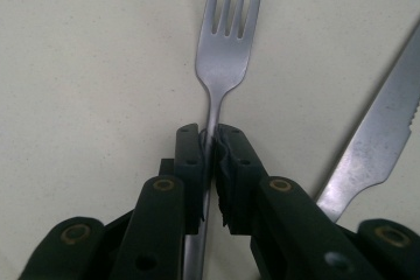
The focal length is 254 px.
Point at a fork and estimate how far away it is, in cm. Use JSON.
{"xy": [221, 53], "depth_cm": 11.4}
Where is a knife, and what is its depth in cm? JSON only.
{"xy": [376, 149], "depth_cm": 10.8}
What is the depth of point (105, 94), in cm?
11.5
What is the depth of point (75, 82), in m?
0.116
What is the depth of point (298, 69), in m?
0.113
